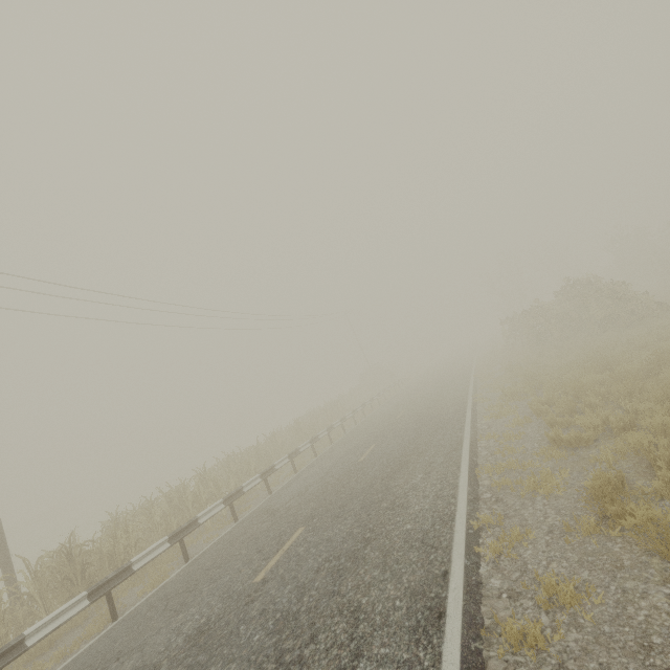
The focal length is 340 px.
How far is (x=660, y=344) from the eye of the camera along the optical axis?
436 inches

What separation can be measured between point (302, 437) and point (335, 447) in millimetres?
4153

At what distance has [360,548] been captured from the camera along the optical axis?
18.9 feet

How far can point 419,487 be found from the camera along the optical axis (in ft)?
24.3

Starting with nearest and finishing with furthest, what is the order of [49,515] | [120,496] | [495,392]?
[495,392] < [120,496] < [49,515]

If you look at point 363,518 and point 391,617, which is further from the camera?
point 363,518

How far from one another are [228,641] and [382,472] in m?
5.41

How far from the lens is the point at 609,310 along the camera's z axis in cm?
1625

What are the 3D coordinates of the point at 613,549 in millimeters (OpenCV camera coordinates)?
(3282, 2519, 3941)

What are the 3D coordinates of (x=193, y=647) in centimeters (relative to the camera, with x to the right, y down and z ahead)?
(-203, 448, 480)

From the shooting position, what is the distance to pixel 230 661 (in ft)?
13.9

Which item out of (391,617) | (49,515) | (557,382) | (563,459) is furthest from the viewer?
(49,515)

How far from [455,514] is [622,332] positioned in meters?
16.5

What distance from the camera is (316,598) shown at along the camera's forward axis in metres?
4.83

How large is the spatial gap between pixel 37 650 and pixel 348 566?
763 centimetres

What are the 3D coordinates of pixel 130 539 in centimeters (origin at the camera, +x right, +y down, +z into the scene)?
(-607, 607, 993)

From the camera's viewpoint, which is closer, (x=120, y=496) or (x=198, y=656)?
(x=198, y=656)

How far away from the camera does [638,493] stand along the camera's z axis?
4664mm

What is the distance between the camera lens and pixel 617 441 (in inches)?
248

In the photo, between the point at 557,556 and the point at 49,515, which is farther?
the point at 49,515

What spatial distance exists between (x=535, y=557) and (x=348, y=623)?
2517 millimetres

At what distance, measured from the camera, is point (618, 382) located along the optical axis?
28.7ft
